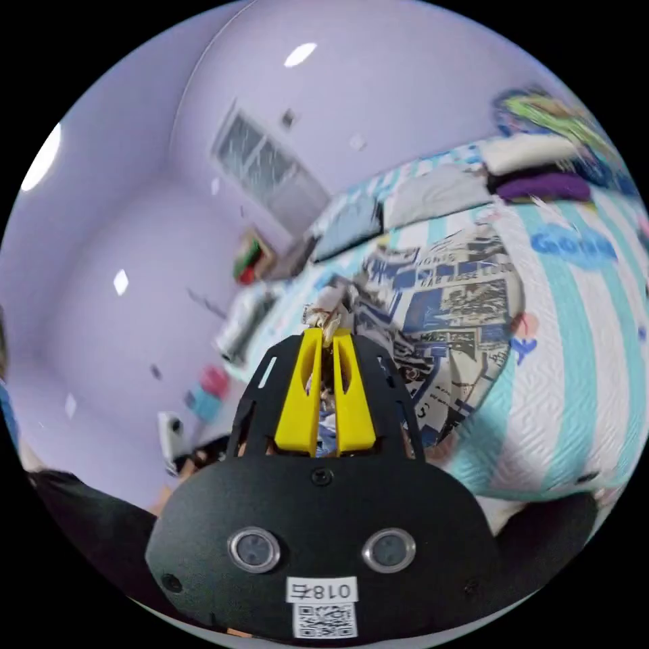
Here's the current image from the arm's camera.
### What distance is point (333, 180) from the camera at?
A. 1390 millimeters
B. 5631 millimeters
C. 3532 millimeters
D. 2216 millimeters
A

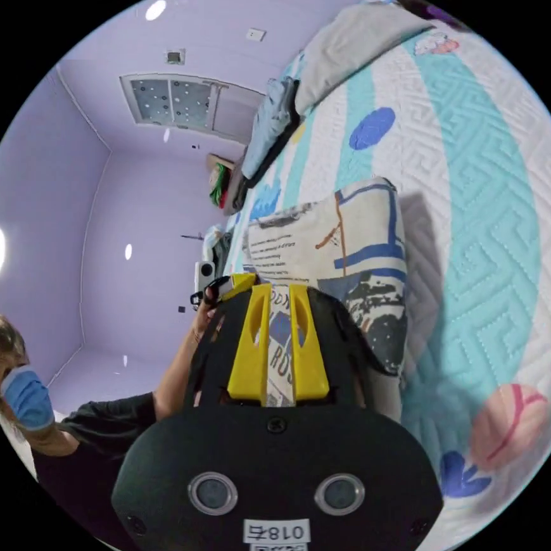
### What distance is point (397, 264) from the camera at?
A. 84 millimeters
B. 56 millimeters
A

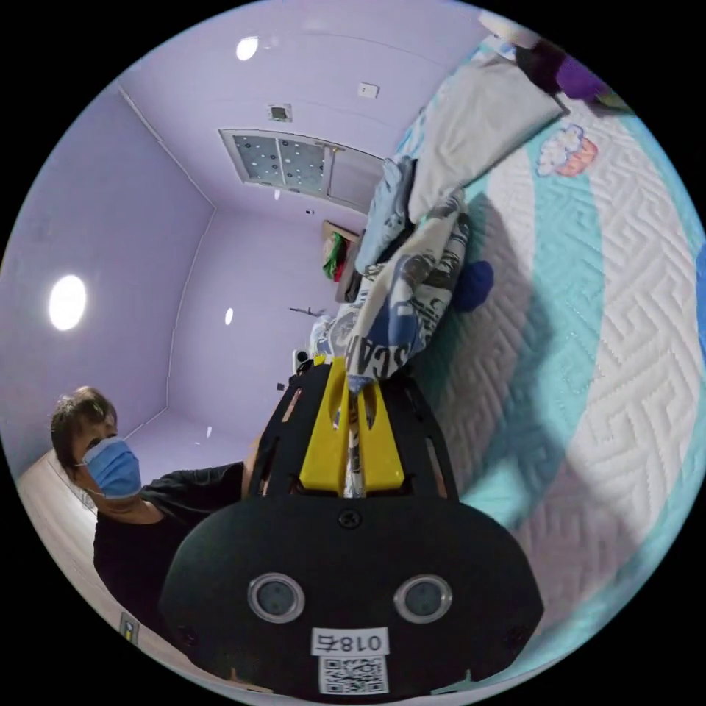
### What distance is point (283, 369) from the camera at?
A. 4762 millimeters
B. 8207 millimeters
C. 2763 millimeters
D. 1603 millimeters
C

